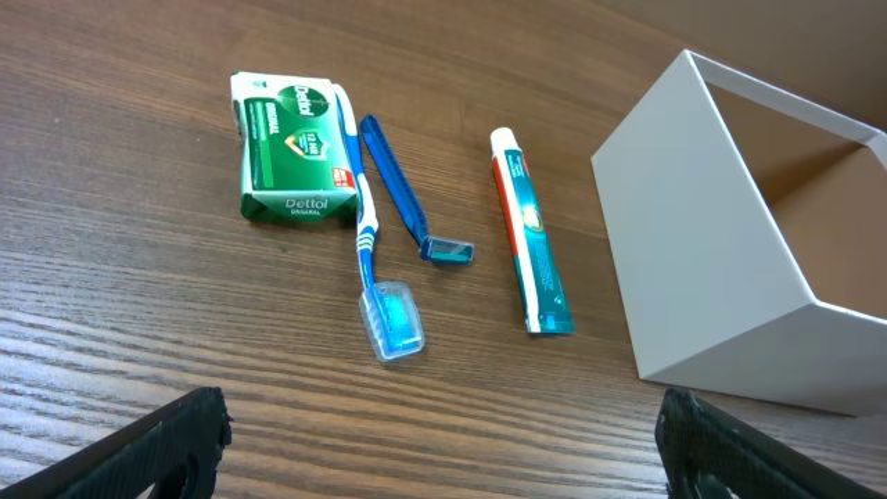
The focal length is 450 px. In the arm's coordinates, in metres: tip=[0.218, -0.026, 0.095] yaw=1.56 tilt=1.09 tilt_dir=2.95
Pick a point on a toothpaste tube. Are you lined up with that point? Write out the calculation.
Toothpaste tube: at (549, 320)
Where the gripper would land if lowered straight down: (349, 480)
Gap right in the picture ~ 0.098 m
Gap up in the picture ~ 0.083 m
Picture right, in the arm's axes = (cos(yaw), sin(yaw)) = (cos(1.56), sin(1.56)) = (0.011, 1.000)
Picture up, in the arm's axes = (-sin(yaw), cos(yaw)) = (-1.000, 0.011)
Move = gap right * picture right + gap up * picture up = 0.098 * (0.011, 1.000) + 0.083 * (-1.000, 0.011) = (-0.082, 0.099) m
Goal = tip + move = (0.218, -0.026) + (-0.082, 0.099) = (0.136, 0.073) m
Distance to move = sqrt((-0.082)**2 + 0.099**2) = 0.129 m
Lined up (within 0.02 m)? 0.129 >= 0.02, so no
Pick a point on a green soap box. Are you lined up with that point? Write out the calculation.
Green soap box: at (297, 178)
Where the gripper would land if lowered straight down: (349, 480)
Gap right in the picture ~ -0.046 m
Gap up in the picture ~ 0.126 m
Picture right, in the arm's axes = (cos(yaw), sin(yaw)) = (cos(1.56), sin(1.56)) = (0.011, 1.000)
Picture up, in the arm's axes = (-sin(yaw), cos(yaw)) = (-1.000, 0.011)
Move = gap right * picture right + gap up * picture up = -0.046 * (0.011, 1.000) + 0.126 * (-1.000, 0.011) = (-0.127, -0.045) m
Goal = tip + move = (0.218, -0.026) + (-0.127, -0.045) = (0.091, -0.071) m
Distance to move = sqrt((-0.127)**2 + (-0.045)**2) = 0.135 m
Lined up (within 0.02 m)? 0.135 >= 0.02, so no
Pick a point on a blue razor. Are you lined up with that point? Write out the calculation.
Blue razor: at (445, 251)
Where the gripper would land if lowered straight down: (349, 480)
Gap right in the picture ~ 0.037 m
Gap up in the picture ~ 0.113 m
Picture right, in the arm's axes = (cos(yaw), sin(yaw)) = (cos(1.56), sin(1.56)) = (0.011, 1.000)
Picture up, in the arm's axes = (-sin(yaw), cos(yaw)) = (-1.000, 0.011)
Move = gap right * picture right + gap up * picture up = 0.037 * (0.011, 1.000) + 0.113 * (-1.000, 0.011) = (-0.113, 0.038) m
Goal = tip + move = (0.218, -0.026) + (-0.113, 0.038) = (0.105, 0.012) m
Distance to move = sqrt((-0.113)**2 + 0.038**2) = 0.119 m
Lined up (within 0.02 m)? 0.119 >= 0.02, so no
